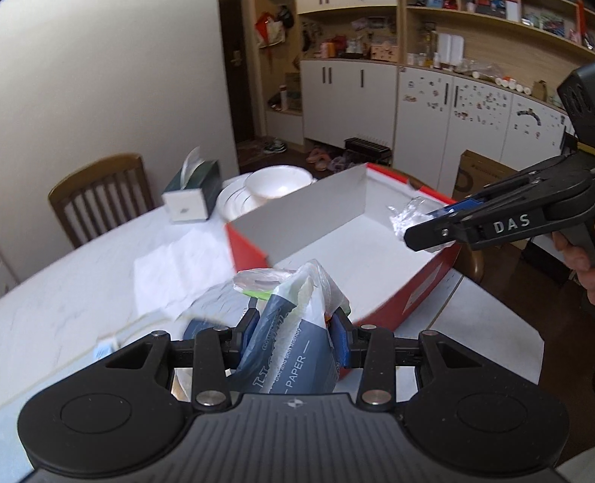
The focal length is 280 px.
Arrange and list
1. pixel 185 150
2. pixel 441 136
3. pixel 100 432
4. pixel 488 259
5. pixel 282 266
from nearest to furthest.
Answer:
pixel 100 432, pixel 282 266, pixel 185 150, pixel 488 259, pixel 441 136

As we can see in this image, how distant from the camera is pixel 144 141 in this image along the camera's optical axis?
1.031 meters

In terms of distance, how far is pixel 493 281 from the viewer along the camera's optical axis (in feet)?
4.255

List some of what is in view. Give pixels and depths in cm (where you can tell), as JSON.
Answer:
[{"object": "red box", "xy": [395, 305]}, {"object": "table", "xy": [71, 298], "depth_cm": 38.2}, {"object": "blue tissue pack", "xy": [286, 358], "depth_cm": 11.1}]

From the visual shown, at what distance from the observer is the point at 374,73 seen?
1760mm

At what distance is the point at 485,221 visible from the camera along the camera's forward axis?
5.09 inches

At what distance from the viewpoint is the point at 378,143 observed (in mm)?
2048

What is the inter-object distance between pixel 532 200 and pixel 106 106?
4.106 ft

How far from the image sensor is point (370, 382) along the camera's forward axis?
0.220ft

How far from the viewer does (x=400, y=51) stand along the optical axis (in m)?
1.556

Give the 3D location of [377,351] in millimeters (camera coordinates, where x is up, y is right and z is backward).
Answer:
(-35, 26, -84)

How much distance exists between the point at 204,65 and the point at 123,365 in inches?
52.16

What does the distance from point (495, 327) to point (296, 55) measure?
277.5 centimetres

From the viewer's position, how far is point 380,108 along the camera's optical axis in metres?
1.879

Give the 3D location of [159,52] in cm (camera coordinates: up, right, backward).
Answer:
(78.6, -56.8, -87.5)

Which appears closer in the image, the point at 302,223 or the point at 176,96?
the point at 302,223

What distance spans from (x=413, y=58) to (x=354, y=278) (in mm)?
1903

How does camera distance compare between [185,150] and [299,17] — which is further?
[299,17]
